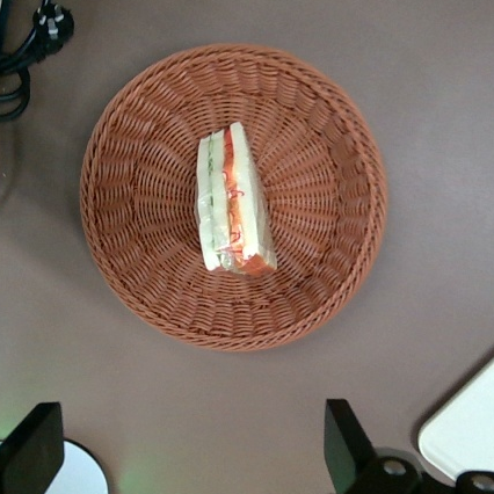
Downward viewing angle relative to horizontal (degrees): 76 deg
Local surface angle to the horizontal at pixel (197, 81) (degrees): 60 deg
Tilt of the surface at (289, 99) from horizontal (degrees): 60 deg
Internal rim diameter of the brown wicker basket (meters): 0.272 m
